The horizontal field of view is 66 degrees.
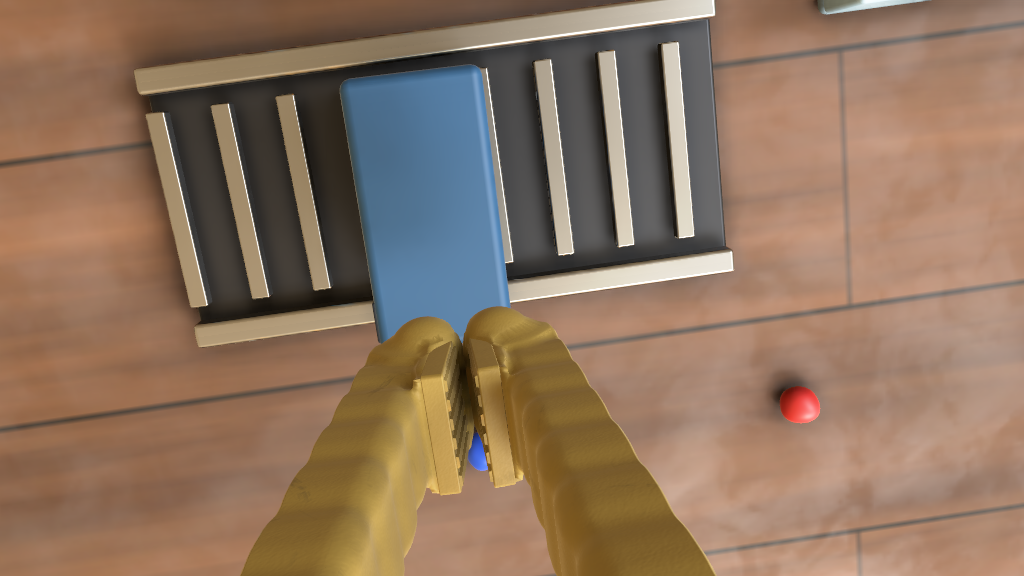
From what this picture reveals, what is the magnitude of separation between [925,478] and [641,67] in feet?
0.835

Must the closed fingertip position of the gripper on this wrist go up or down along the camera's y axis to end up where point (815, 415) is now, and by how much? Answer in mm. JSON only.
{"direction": "down", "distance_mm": 32}

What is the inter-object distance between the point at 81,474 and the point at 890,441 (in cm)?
39.7

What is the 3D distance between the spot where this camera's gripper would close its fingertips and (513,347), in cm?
2.7

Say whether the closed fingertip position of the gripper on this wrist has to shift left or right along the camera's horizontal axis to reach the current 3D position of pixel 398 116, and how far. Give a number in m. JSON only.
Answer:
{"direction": "left", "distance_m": 0.027}

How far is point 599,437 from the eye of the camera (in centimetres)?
15.0

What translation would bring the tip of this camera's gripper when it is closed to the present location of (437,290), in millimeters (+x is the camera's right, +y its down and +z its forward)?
(-14, -27, 57)

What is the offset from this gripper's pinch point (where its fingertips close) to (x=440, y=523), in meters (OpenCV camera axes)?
(-0.023, 0.089, 0.162)

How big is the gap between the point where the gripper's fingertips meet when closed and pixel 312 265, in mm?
139

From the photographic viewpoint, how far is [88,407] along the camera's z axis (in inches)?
14.60

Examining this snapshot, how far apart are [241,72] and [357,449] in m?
0.215

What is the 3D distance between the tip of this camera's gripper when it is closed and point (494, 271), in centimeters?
6.6

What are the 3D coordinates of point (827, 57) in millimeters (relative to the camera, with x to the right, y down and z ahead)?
(141, -103, 353)

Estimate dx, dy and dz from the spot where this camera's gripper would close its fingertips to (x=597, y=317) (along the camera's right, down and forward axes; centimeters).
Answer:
(5.3, -1.4, 14.2)

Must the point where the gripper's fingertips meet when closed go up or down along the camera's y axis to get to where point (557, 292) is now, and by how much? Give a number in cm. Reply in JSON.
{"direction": "up", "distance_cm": 2.6}

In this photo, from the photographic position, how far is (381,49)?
0.322 m

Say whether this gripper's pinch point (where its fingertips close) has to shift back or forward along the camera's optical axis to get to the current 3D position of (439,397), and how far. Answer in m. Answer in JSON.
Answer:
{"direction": "back", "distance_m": 0.037}

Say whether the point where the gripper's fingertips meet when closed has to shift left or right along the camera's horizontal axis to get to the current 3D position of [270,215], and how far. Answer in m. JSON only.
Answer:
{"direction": "left", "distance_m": 0.093}

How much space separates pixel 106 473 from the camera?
1.242 feet

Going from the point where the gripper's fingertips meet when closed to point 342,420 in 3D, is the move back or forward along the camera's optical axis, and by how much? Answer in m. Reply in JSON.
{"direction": "back", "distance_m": 0.052}
